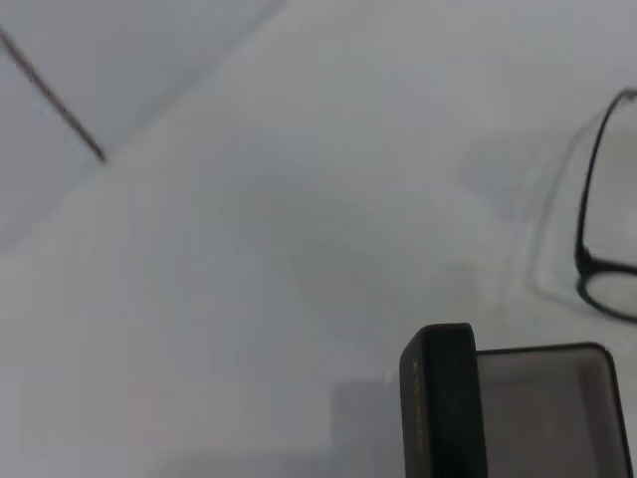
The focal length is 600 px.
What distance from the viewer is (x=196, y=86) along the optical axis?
1.443 feet

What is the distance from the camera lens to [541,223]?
0.346m

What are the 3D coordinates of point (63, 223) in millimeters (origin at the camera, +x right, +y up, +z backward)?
(-168, 12, -413)

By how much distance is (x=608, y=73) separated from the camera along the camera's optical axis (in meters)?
0.379

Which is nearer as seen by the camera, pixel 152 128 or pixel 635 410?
pixel 635 410

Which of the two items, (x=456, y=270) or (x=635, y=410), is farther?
(x=456, y=270)

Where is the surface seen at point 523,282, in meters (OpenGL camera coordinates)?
(0.115, -0.022, -0.333)

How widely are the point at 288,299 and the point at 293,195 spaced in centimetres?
7.0

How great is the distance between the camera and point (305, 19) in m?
0.445

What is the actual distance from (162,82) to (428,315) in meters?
0.241

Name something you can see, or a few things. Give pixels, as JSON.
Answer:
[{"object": "black glasses case", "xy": [442, 408]}]

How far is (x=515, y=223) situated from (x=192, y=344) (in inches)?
7.84

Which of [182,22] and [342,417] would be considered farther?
[182,22]

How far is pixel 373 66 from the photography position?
1.365ft

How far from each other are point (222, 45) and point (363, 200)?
16.4 cm

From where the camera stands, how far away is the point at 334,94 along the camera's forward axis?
413mm

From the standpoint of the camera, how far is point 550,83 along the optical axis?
38.4 cm

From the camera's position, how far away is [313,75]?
0.423 meters
